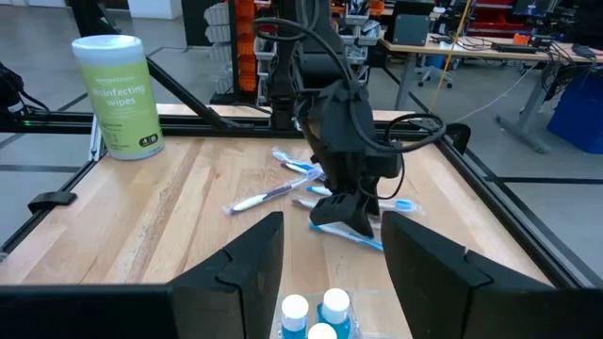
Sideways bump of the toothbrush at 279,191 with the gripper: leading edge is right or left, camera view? left
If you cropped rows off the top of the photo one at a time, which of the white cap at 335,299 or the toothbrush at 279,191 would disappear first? the toothbrush
